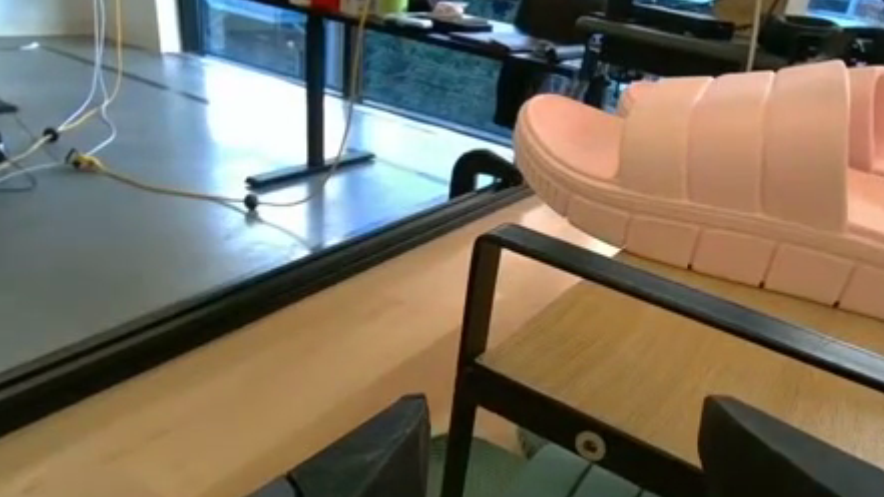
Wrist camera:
Specify the displacement of the fingertips to the pink slide @ x=816, y=169, resolved along the gripper's left-right, up-down and forward-back axes. -> 8.4 cm to the right, 3.0 cm up and 10.0 cm forward
